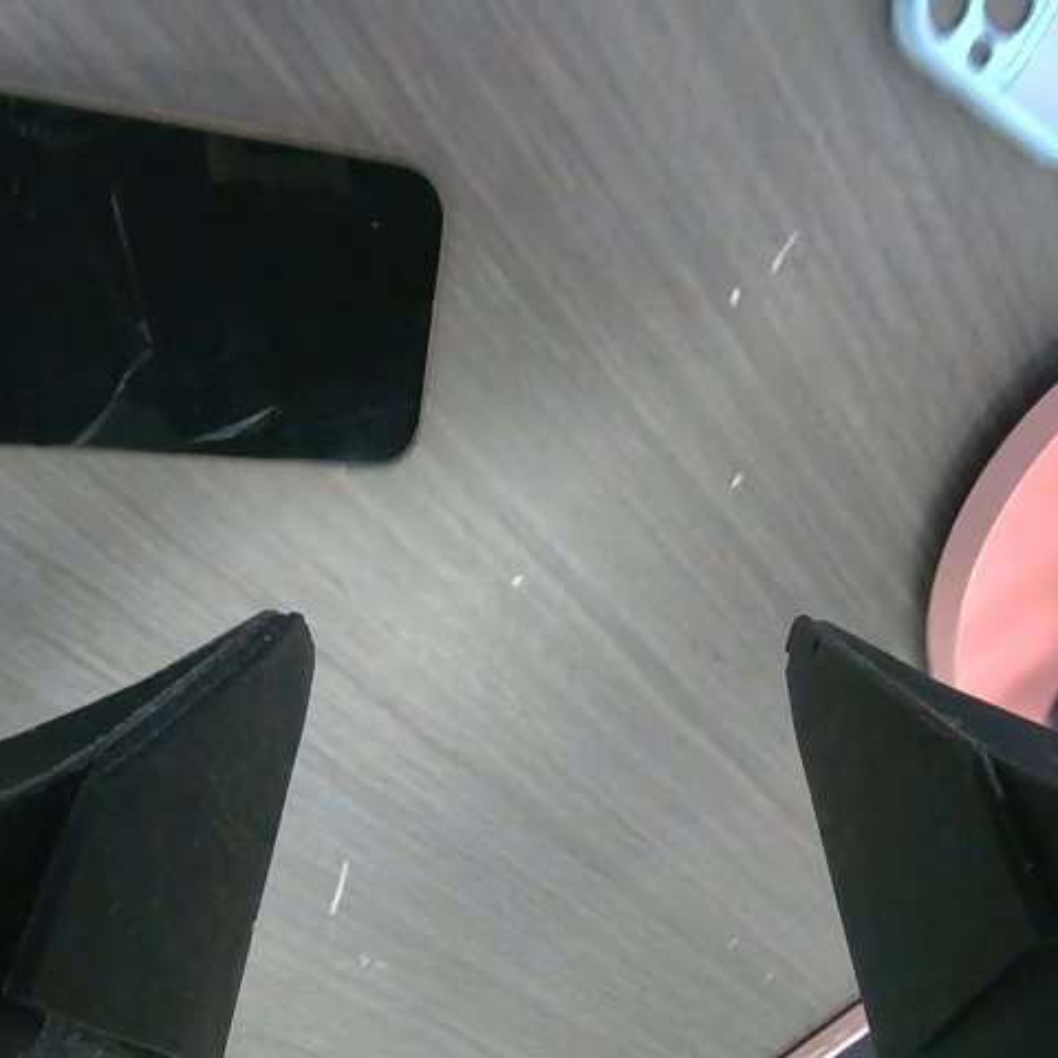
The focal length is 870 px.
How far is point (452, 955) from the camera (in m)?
0.313
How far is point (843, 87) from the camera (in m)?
0.222
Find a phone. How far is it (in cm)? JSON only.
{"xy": [102, 281], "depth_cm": 18.8}
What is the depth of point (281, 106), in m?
0.189
